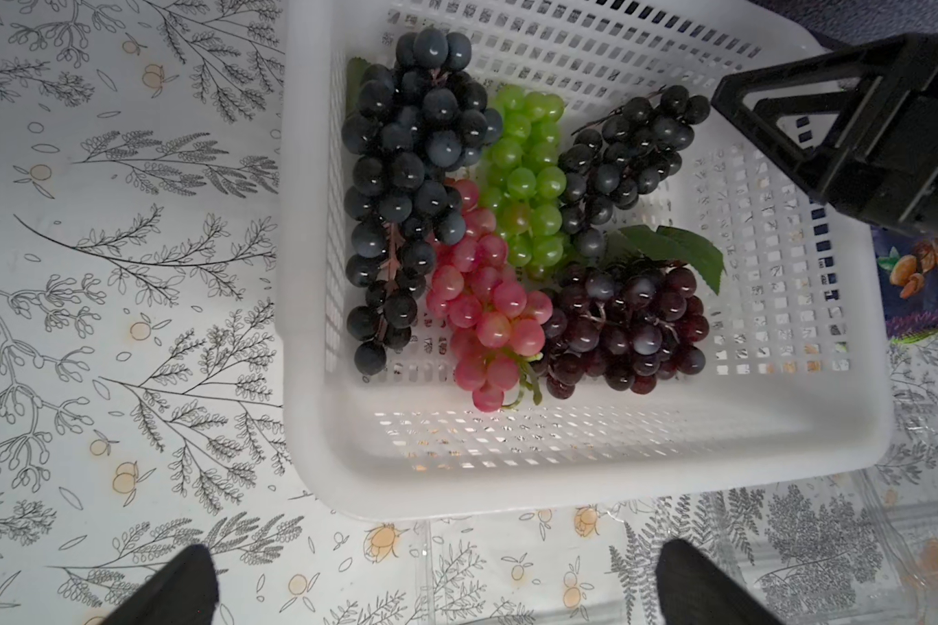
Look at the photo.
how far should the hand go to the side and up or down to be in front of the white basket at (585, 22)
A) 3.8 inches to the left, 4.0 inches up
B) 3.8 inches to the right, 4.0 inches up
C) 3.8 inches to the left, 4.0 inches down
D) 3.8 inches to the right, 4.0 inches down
B
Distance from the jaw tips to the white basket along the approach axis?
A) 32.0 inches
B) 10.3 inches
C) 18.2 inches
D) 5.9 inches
B
